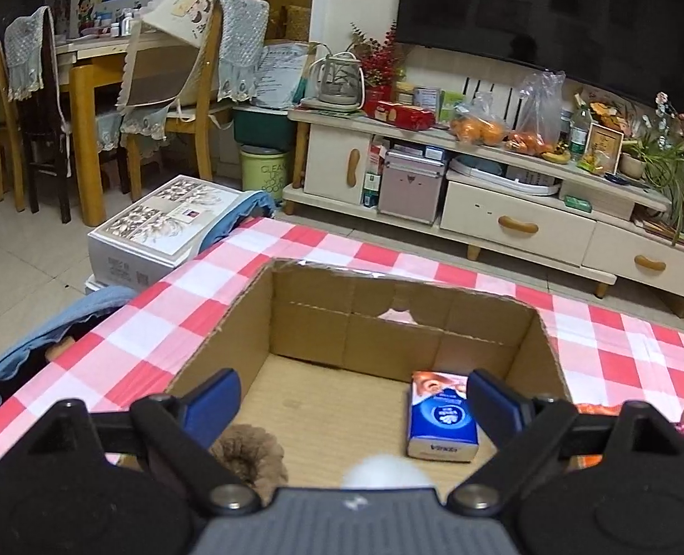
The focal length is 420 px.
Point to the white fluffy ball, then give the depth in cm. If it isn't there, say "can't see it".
(386, 472), 25.2 centimetres
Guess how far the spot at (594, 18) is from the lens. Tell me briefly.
Roughly 100.3 centimetres from the viewpoint.
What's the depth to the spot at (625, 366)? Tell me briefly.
35.6 centimetres.
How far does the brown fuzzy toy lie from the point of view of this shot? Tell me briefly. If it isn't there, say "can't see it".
21.4 centimetres.
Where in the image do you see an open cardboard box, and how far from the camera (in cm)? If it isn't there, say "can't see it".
(397, 328), 29.7 centimetres
